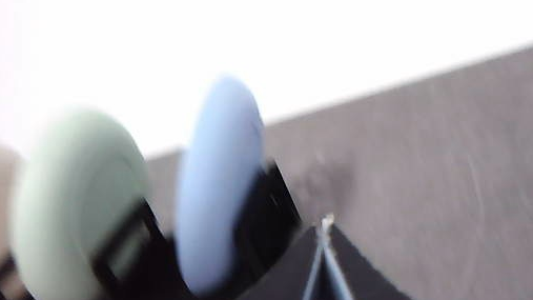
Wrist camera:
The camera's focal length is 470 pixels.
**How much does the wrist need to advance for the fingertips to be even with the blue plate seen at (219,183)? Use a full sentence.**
The blue plate seen at (219,183) lies ahead of the gripper tips, along the gripper axis, by 22.0 centimetres.

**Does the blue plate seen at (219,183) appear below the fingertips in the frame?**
No.

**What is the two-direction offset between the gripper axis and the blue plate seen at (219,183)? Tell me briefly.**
Go 8.2 centimetres left and 9.0 centimetres down.

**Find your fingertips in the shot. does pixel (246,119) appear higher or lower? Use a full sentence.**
Pixel (246,119) is higher in the shot.

